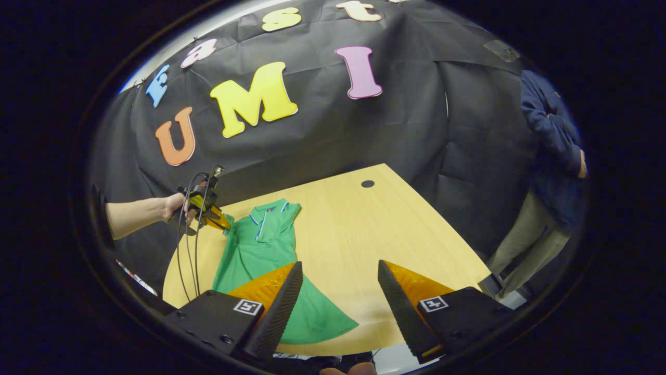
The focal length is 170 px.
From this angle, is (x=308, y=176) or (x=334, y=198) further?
(x=308, y=176)

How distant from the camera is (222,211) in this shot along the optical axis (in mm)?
727

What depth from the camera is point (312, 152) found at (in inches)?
27.40

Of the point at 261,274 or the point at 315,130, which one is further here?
the point at 315,130

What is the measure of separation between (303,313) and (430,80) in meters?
1.050

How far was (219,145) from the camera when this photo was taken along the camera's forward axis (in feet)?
1.950

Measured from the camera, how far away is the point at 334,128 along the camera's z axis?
2.132 feet

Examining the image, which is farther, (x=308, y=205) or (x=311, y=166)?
(x=311, y=166)

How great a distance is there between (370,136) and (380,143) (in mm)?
62

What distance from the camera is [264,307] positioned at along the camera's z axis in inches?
2.61

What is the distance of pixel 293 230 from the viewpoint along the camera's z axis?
50.8cm

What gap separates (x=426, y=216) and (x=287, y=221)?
43.8cm

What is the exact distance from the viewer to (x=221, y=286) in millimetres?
322

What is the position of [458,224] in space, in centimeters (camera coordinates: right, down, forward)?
(73.5, 21.2, 77.0)

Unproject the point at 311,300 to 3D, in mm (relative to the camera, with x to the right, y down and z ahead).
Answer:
(-47, 263, 288)

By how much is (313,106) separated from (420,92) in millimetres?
502

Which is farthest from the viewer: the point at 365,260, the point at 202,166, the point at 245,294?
the point at 202,166

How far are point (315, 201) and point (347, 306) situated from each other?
1.447 ft

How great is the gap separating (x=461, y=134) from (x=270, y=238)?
0.923m

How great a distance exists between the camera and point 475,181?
58.6cm

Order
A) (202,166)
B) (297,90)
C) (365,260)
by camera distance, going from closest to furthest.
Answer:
1. (365,260)
2. (297,90)
3. (202,166)

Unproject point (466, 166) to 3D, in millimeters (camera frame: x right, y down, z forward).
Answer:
(641, -140, 610)

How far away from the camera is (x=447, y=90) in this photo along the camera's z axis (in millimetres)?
493
